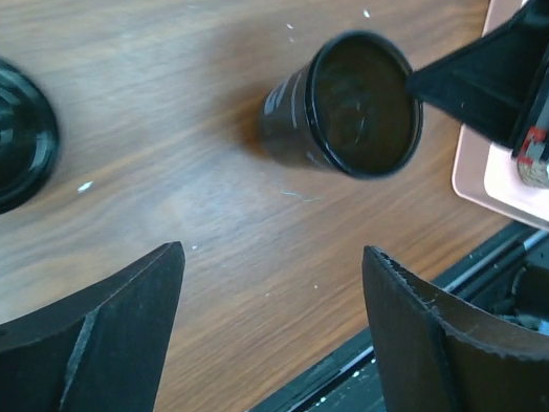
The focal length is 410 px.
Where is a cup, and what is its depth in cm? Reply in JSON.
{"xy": [344, 114], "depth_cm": 26.3}
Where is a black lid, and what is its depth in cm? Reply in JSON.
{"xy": [4, 122], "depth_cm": 23.0}
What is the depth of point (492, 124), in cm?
22.5
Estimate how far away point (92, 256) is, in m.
0.276
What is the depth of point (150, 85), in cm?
28.5
